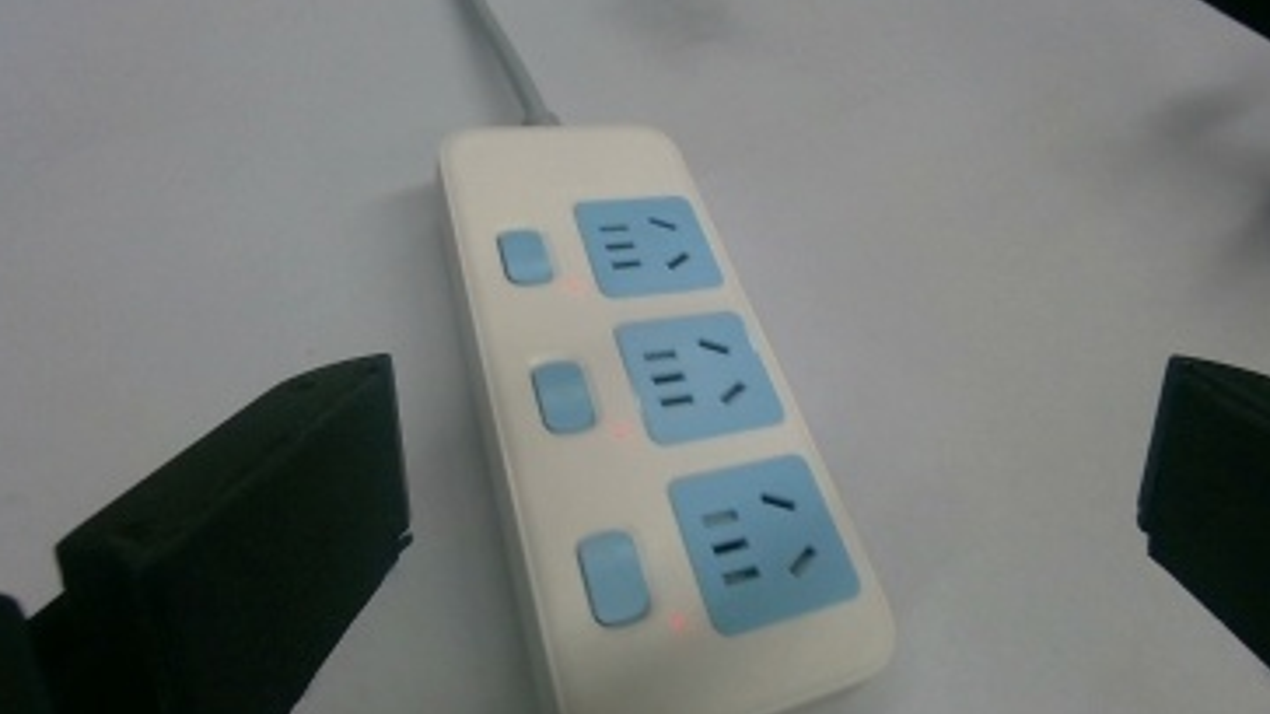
Any idea how wide the small blue switch at (614,575) is? Answer in a sentence.
That'd be about 0.5 in.
Along whichever side is longest, how long is the small blue switch at (614,575)? Tell me briefly.
Best guess, 0.7 in.
